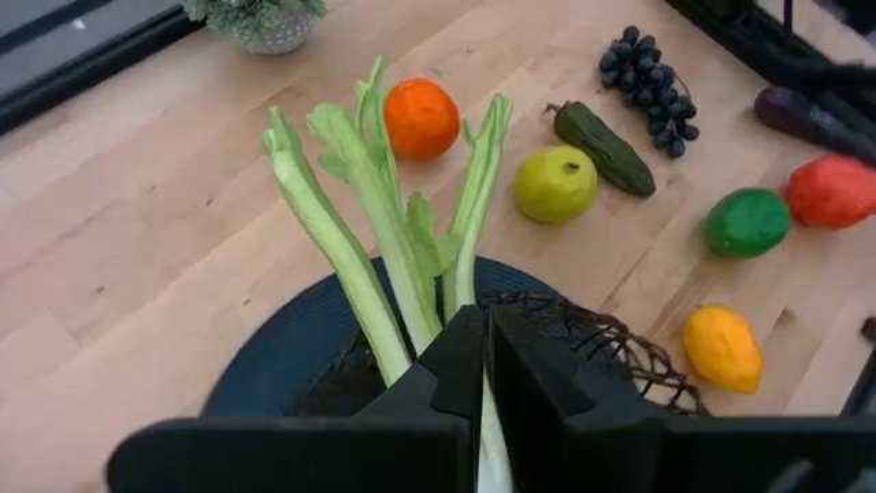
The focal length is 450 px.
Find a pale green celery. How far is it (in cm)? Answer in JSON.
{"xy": [311, 206], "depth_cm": 23.6}
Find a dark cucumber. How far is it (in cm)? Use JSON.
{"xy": [582, 130], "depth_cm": 45.1}
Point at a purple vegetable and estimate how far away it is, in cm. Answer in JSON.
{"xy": [786, 111], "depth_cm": 50.3}
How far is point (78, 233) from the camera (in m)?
0.374
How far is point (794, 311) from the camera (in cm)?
44.6
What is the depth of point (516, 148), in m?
0.465
